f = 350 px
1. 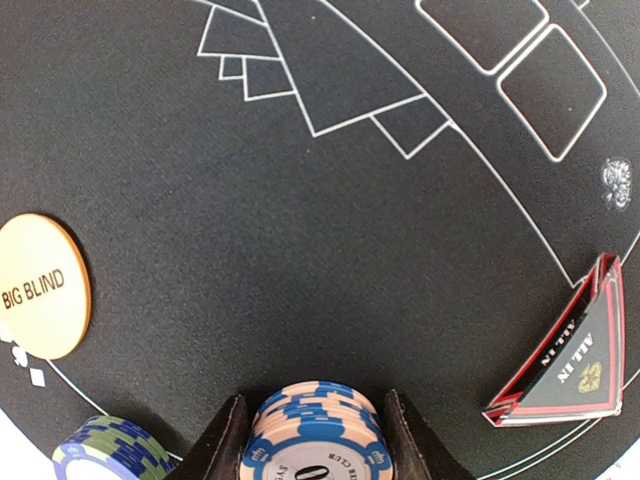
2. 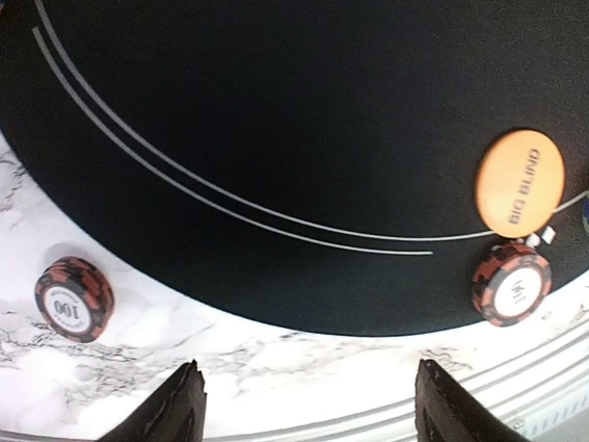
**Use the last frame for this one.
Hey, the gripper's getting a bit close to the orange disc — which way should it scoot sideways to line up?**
Right

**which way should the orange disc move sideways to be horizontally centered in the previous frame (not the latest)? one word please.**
Right

